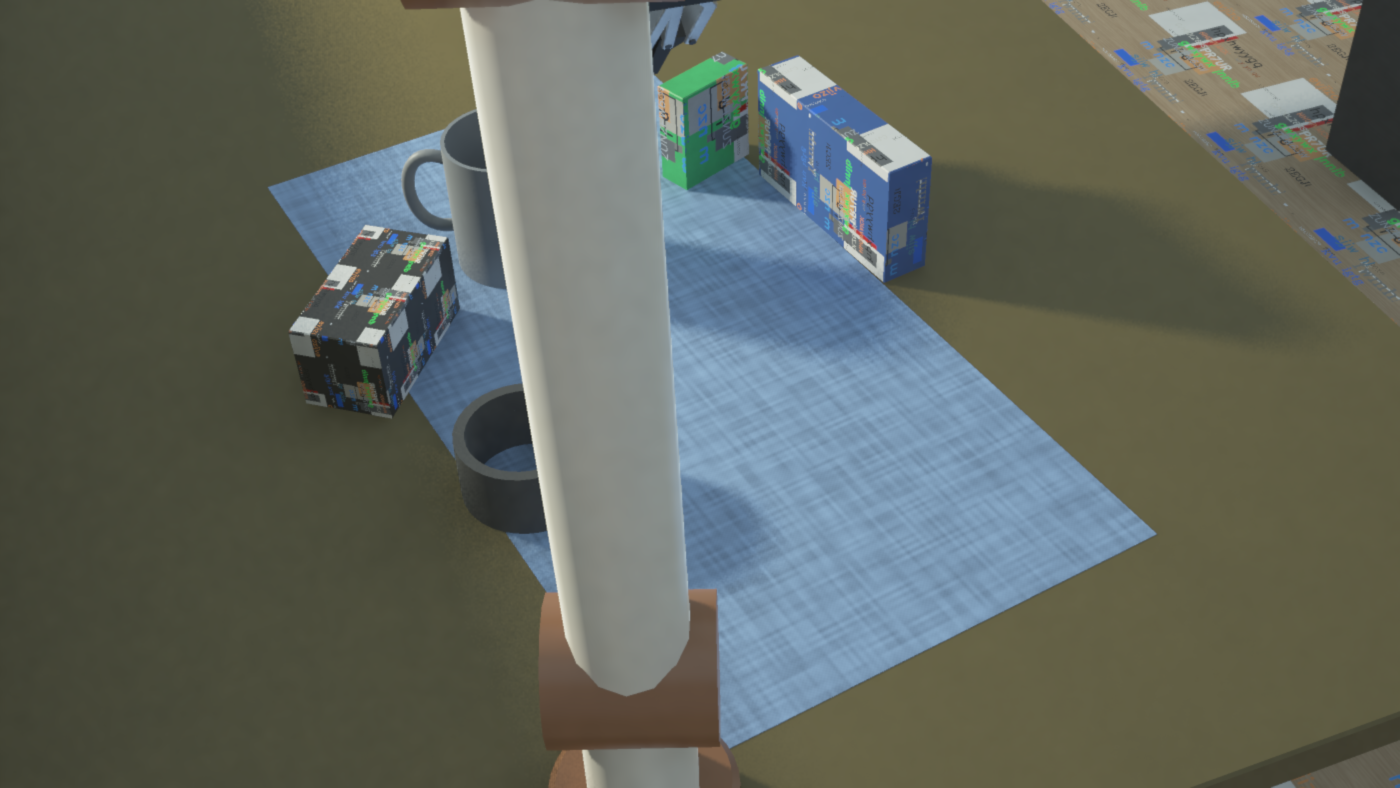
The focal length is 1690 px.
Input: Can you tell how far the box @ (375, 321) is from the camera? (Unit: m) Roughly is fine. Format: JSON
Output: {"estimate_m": 1.1}
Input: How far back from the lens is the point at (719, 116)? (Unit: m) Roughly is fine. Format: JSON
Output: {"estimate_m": 1.3}
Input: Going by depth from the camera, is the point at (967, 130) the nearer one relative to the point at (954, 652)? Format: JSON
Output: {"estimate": false}
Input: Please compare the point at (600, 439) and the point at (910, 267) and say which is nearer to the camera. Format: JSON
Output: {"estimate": "point at (600, 439)"}
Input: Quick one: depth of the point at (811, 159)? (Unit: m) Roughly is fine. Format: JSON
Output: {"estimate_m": 1.3}
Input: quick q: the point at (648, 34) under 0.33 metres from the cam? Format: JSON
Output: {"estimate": false}
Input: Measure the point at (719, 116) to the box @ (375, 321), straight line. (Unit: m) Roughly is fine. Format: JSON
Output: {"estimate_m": 0.4}
